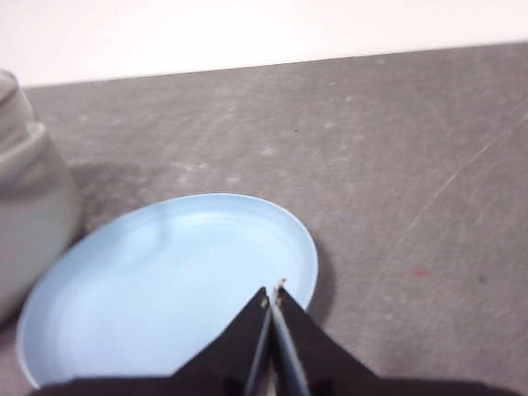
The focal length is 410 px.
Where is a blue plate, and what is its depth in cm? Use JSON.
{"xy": [151, 287], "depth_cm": 31.2}
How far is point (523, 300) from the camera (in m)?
0.250
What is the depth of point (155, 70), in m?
0.816
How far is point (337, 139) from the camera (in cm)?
46.1
